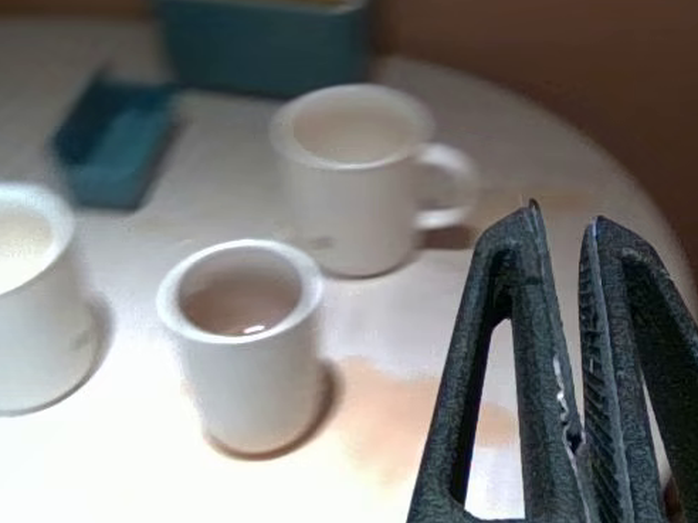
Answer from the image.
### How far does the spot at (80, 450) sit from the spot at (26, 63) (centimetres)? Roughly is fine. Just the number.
44

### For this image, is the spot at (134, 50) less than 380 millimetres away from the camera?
no

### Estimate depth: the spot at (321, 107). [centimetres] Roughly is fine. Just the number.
62

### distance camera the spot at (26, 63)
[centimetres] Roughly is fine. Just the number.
85

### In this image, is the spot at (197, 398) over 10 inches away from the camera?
yes

